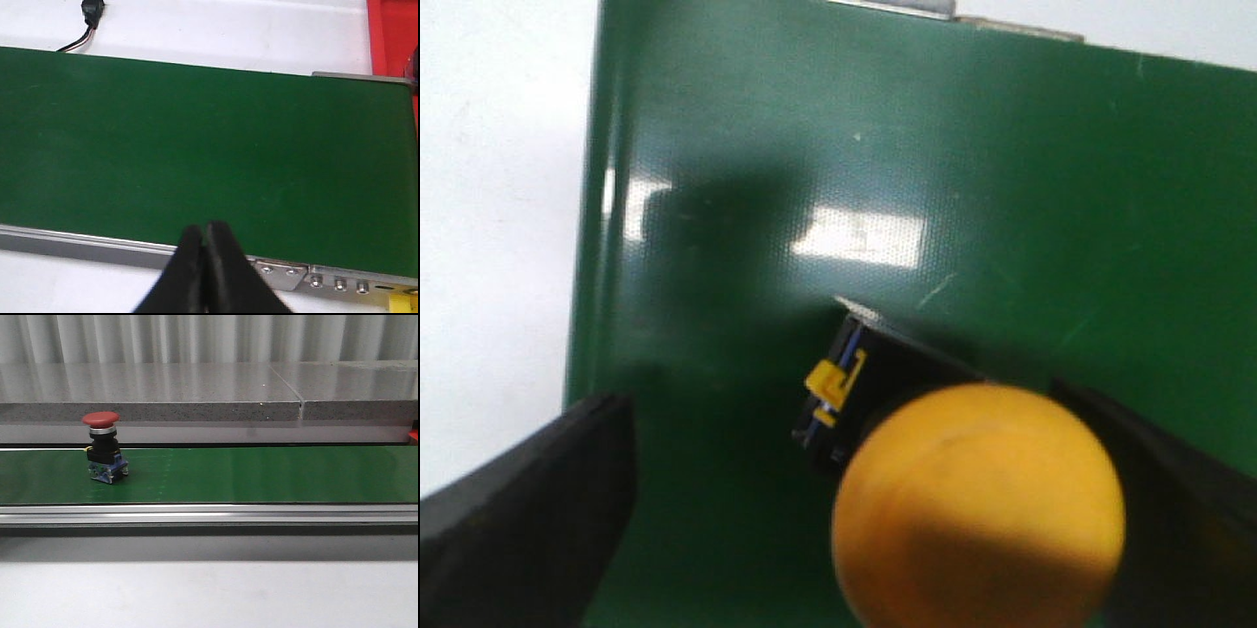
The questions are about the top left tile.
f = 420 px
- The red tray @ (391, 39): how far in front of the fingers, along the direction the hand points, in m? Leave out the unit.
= 0.346
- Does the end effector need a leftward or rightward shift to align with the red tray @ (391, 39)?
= right
